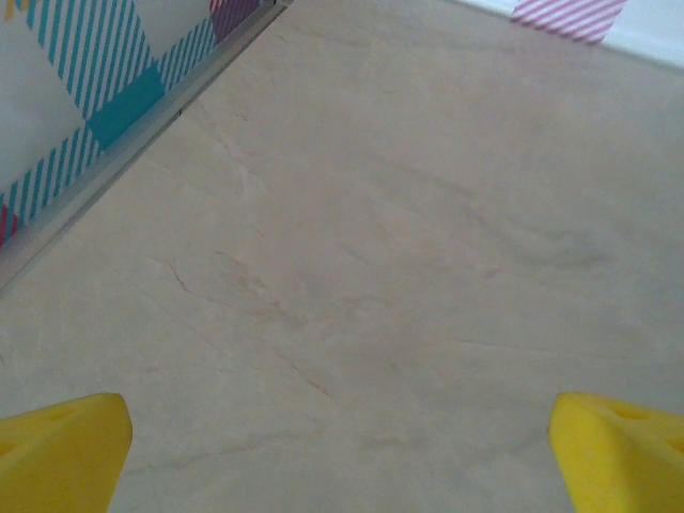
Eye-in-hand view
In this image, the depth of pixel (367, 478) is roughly 8.1 inches.
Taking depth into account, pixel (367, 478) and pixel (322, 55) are 13.0 inches apart.
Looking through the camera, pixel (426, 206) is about 11.4 inches away.
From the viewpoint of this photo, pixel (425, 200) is 11.5 inches away.
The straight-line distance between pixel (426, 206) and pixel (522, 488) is 6.9 inches.
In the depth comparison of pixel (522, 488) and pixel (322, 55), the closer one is pixel (522, 488).
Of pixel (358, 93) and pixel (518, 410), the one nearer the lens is pixel (518, 410).
